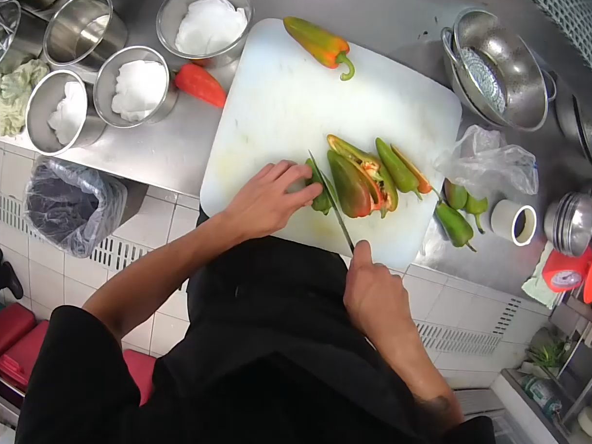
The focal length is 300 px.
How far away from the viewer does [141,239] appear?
4.444 ft

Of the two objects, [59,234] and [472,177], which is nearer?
[472,177]

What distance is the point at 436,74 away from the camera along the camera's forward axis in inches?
18.35

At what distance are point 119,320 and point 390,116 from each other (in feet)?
1.626

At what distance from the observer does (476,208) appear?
0.504 metres

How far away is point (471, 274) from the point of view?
588 mm

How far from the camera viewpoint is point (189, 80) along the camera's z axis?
0.400 m

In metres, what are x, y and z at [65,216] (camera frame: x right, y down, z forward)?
(-0.806, -0.028, 0.826)

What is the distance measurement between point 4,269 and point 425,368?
236.7cm

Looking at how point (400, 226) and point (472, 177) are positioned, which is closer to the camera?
point (472, 177)

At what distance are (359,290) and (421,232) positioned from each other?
0.230m

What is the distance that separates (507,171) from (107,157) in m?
0.604

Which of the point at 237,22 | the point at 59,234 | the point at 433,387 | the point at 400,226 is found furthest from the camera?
the point at 59,234

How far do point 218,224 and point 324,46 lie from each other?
0.301 meters

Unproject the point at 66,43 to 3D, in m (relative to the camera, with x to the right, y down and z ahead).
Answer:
(-0.389, -0.316, 0.333)

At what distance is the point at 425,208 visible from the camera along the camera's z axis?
19.72 inches

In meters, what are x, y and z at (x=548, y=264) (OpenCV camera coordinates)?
(0.706, 0.110, 0.606)

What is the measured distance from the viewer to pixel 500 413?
166.1cm

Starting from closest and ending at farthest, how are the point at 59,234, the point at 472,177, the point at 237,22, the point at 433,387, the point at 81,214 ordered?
the point at 433,387
the point at 472,177
the point at 237,22
the point at 59,234
the point at 81,214

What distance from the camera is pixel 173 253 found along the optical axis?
371mm

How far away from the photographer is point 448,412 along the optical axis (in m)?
0.291

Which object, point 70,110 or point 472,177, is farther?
point 70,110

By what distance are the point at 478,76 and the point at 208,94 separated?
1.599ft
